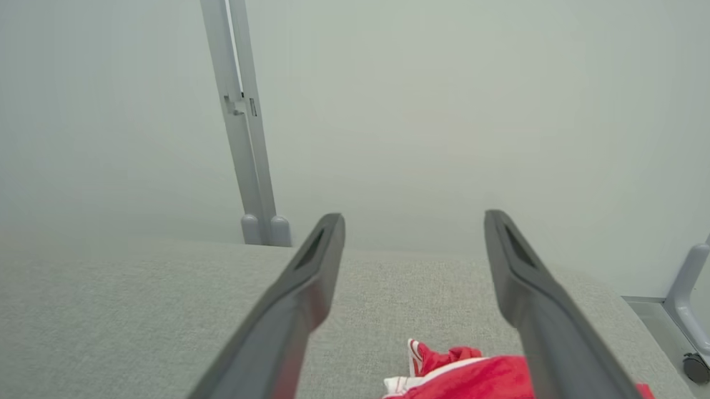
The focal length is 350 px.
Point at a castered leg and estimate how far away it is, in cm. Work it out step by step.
Position in the image: (696, 367)
Edge pixels: (684, 262), (703, 382)
Size in the image = √((703 - 684)² + (382 - 262)²) = 121 px
Real size ≈ 24.6 cm
Depth = focal length · real size / size in the image = 350 · 24.6 / 121 = 71.2 cm
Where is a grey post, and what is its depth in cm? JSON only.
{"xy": [237, 104], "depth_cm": 69.0}
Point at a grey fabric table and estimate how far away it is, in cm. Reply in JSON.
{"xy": [88, 311], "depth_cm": 35.4}
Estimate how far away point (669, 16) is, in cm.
56.7
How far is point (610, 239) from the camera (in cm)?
75.9
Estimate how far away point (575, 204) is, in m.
0.729
